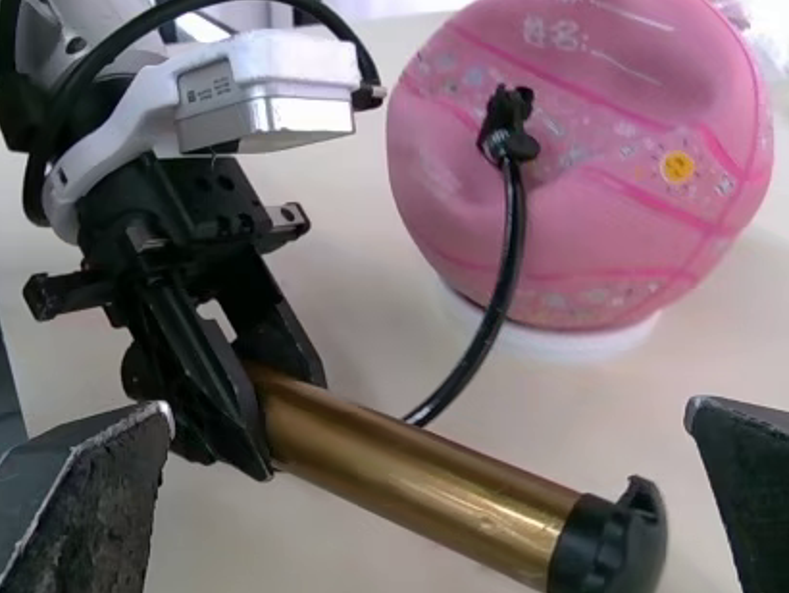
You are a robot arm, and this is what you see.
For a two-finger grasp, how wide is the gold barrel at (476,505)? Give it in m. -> 0.027 meters
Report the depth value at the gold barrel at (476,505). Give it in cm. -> Close to 20.8 centimeters.
